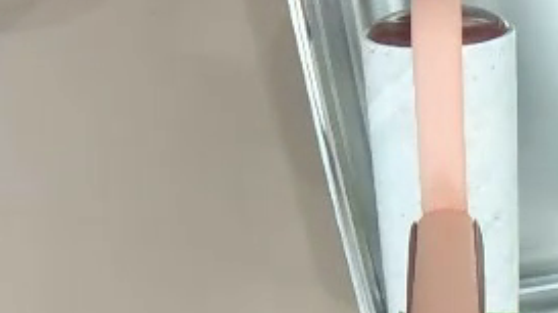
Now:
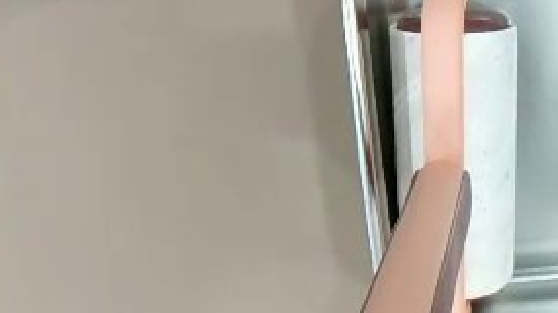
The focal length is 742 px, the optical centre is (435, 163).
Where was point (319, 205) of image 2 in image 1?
[300, 230]
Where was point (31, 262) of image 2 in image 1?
[11, 311]
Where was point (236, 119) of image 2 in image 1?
[202, 147]
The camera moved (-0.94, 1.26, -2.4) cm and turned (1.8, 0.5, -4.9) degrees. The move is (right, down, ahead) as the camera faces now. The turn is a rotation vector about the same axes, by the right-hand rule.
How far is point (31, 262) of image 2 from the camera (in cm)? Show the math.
Match in image 1: (11, 311)
Lens distortion: too large to triangulate
Depth ≈ 32.8 cm
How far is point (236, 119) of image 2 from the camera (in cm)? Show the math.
Match in image 1: (202, 147)
Lens distortion: too large to triangulate
Depth ≈ 30.2 cm
